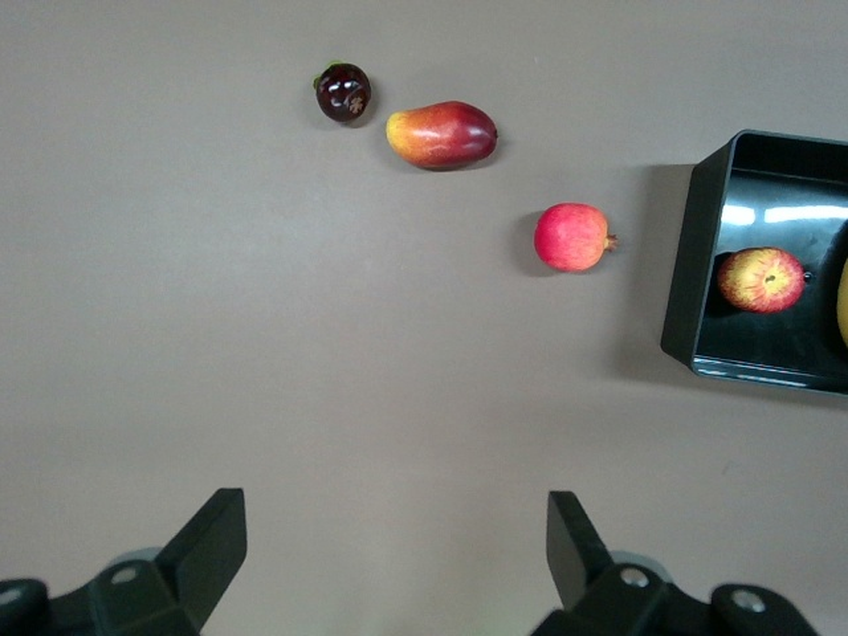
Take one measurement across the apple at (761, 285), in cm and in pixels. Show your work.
Physical size: about 6.8 cm
Endpoints: (761, 248), (761, 313)
Apparent size = 313 - 248 = 65 px
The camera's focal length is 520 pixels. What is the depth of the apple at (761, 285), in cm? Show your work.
Distance = focal length * physical size / apparent size = 520 * 6.8 / 65 = 54.4 cm
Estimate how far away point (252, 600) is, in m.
0.672
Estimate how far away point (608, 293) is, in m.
0.608
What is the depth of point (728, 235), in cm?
59.3
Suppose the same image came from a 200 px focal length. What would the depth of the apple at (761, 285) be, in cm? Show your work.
Distance = focal length * physical size / apparent size = 200 * 6.8 / 65 = 20.9 cm
